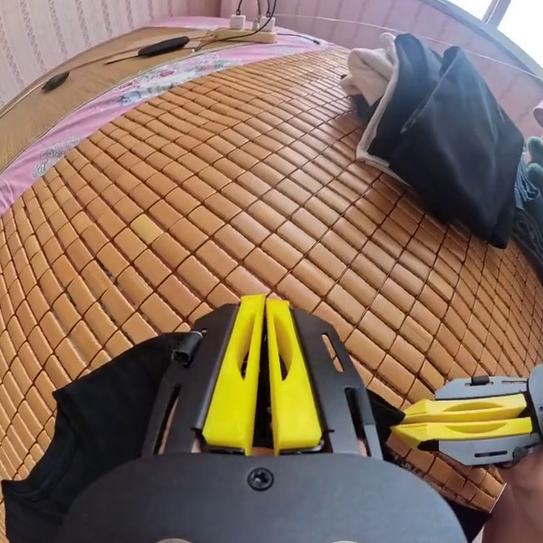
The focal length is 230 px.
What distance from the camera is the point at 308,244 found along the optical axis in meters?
0.25

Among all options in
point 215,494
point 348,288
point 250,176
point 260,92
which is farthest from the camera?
point 260,92

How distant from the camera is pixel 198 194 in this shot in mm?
262

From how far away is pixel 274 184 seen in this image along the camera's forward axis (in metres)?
0.28

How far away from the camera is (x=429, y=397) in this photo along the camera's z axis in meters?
0.19

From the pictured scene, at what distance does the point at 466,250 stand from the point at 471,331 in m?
0.12

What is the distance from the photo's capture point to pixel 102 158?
0.28 meters

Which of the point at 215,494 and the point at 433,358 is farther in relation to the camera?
the point at 433,358

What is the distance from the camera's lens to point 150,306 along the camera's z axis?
0.21 meters

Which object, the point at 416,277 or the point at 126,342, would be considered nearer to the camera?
the point at 126,342

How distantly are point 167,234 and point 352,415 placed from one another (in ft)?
0.78

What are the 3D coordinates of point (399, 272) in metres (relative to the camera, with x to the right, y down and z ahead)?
(0.148, -0.001, 0.246)

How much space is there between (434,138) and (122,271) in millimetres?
385

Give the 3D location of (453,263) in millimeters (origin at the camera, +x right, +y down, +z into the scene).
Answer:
(248, -17, 262)

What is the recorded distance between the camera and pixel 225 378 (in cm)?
7.3

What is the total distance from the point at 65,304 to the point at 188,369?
0.22 m

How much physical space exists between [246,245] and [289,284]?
0.06m

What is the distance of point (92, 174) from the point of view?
0.27m

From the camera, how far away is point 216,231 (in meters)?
0.24

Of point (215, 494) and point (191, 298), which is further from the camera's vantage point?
point (191, 298)

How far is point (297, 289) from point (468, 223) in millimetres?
285

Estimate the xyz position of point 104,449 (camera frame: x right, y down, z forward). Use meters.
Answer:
(-0.151, 0.153, 0.135)

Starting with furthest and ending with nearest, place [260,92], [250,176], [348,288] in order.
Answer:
[260,92] → [250,176] → [348,288]
